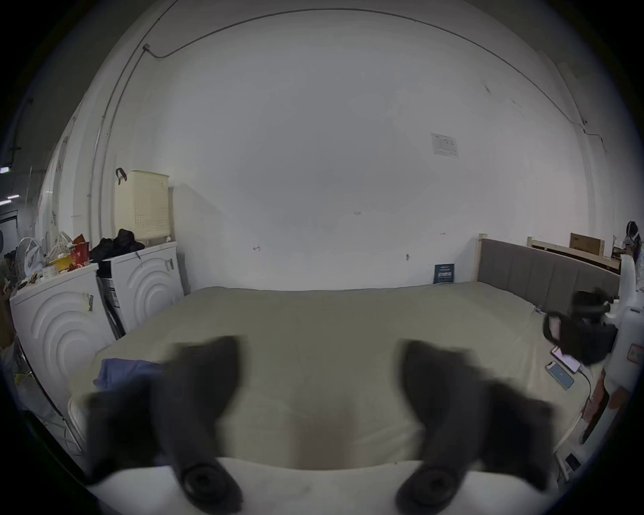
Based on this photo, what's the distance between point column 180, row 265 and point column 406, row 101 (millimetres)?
2051
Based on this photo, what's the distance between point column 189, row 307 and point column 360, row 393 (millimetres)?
931
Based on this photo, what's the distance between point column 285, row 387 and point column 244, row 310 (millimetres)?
526
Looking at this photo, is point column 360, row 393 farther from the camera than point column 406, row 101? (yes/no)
no
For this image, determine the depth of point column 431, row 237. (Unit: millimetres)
1126
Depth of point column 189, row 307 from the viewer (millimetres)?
844
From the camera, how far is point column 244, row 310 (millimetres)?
850
